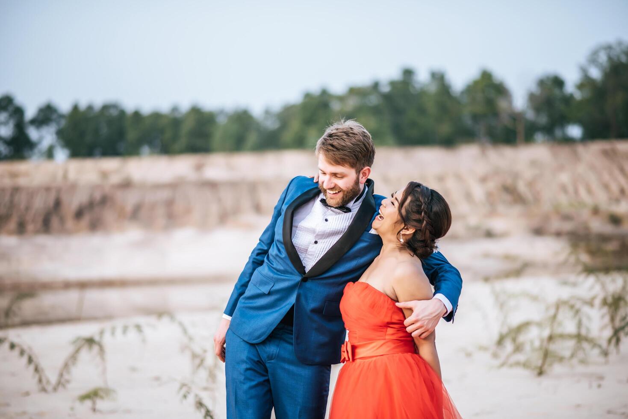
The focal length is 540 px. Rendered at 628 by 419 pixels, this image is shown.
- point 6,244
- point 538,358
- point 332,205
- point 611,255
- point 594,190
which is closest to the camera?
point 332,205

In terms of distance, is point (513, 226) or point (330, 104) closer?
point (513, 226)

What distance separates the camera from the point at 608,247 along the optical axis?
2270 cm

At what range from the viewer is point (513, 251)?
22.8 meters

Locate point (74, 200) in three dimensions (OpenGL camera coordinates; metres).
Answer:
(-12.55, 0.46, -28.19)

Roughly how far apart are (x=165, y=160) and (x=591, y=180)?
24.6 m

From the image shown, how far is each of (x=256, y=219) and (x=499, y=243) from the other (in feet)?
38.1

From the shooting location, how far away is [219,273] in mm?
20922

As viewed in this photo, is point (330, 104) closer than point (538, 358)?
No

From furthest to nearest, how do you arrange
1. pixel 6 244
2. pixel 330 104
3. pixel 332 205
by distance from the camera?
pixel 330 104 > pixel 6 244 > pixel 332 205

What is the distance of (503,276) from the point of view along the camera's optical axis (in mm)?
15547

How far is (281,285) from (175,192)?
26.9 meters

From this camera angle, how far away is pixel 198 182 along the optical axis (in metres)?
29.7

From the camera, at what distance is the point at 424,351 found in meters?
2.87

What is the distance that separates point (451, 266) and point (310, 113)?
145 ft

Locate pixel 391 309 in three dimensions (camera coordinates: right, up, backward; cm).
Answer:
(41, -53, -287)

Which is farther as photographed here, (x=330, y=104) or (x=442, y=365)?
(x=330, y=104)

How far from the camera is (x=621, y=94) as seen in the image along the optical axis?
42094mm

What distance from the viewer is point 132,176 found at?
29938 millimetres

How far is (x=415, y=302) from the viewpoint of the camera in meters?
2.79

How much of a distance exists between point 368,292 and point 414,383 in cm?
52

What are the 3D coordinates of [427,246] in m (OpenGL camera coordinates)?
(0.62, -0.21, -2.95)

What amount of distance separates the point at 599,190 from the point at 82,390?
31.4 meters
